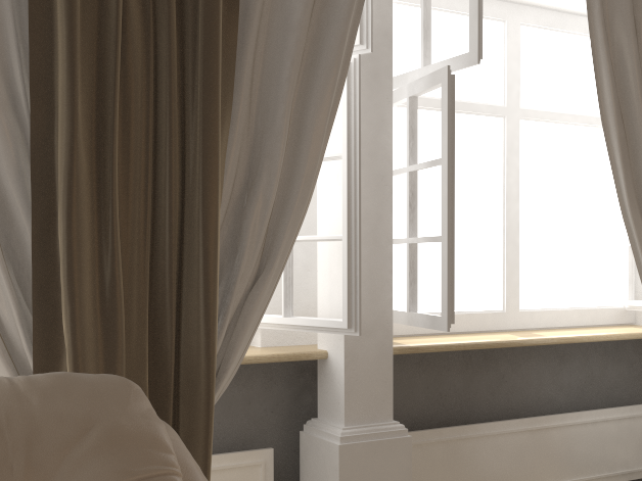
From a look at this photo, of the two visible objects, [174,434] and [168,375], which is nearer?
[174,434]

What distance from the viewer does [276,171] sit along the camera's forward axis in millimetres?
2607

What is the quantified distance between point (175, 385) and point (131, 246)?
15.5 inches

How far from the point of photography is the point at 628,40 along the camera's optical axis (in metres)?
3.29

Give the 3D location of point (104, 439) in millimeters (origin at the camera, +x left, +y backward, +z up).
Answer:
(390, -1651, -361)

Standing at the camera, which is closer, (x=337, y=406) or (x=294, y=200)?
(x=294, y=200)

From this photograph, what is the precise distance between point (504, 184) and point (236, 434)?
168 cm

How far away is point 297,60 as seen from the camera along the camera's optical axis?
2.65 m

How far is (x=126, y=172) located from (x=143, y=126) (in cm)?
13

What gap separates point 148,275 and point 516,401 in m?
2.12

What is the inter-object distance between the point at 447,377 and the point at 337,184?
3.56 feet

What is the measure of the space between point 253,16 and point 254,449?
154 cm

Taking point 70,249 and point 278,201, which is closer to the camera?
point 70,249

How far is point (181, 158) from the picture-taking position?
2.47m

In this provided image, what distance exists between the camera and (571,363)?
4.11 meters

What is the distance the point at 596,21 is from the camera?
3.23 metres

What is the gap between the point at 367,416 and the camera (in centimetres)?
317

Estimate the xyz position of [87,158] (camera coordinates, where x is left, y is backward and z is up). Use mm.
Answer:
(577, -2303, 201)

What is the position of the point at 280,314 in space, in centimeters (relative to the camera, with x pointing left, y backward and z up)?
(15, -343, -28)

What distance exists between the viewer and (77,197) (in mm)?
2233

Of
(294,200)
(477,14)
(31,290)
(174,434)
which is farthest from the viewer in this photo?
(477,14)

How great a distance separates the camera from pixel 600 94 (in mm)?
3255

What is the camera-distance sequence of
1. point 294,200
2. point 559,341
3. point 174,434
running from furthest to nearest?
point 559,341, point 294,200, point 174,434
